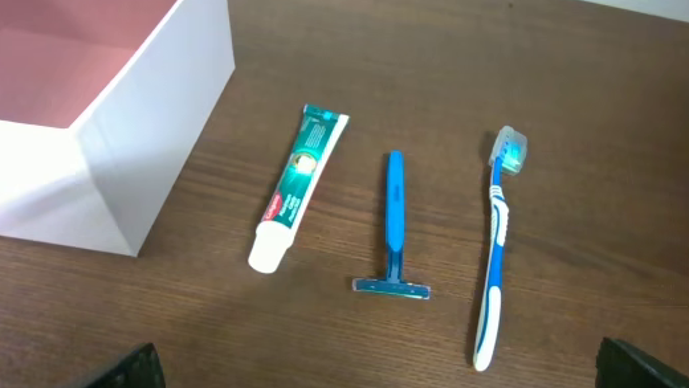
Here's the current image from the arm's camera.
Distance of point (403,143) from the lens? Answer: Roughly 325 millimetres from the viewpoint.
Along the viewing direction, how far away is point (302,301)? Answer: Depth: 235 millimetres.
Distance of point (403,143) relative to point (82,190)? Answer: Just about 209 millimetres.
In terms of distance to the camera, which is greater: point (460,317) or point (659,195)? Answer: Looks like point (659,195).
